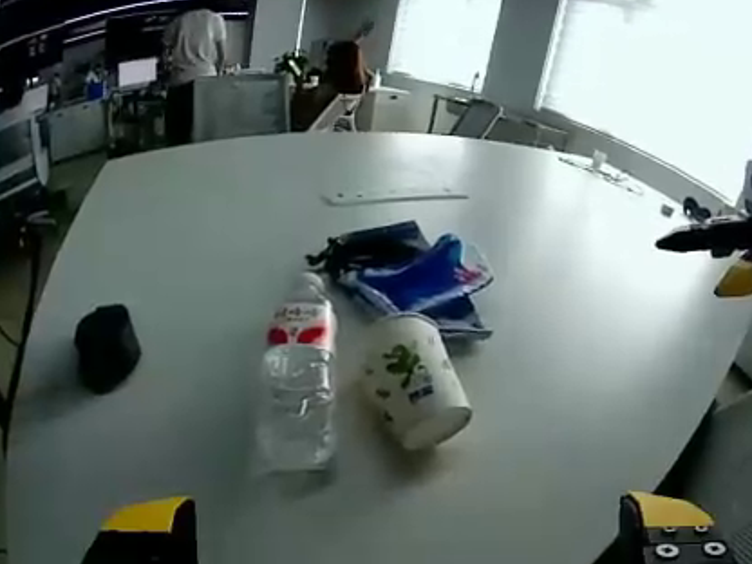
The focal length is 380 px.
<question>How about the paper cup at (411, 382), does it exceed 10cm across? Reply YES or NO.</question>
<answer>NO.</answer>
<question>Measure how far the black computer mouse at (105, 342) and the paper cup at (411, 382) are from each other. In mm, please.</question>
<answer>255mm.</answer>
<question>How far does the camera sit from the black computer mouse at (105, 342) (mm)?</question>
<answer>245mm.</answer>
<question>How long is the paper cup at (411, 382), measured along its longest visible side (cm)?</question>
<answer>9.5cm.</answer>
